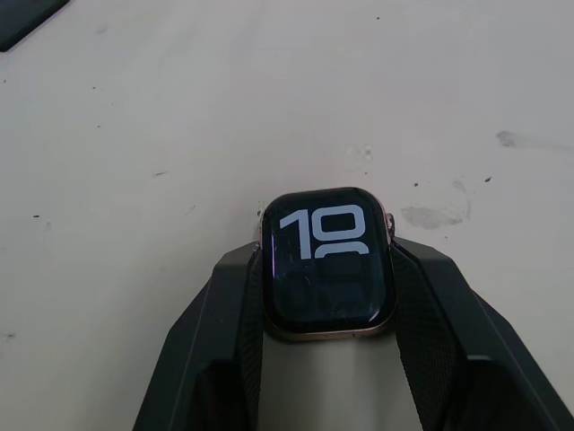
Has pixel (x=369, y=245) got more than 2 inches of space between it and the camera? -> yes
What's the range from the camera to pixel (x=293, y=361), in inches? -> Roughly 3.7 inches from the viewpoint.
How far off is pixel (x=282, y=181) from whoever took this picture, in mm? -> Looks like 120 millimeters.
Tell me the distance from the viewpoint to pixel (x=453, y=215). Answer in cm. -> Around 11.1 centimeters.
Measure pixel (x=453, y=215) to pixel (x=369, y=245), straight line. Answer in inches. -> About 1.4 inches.
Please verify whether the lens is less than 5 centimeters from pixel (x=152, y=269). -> no
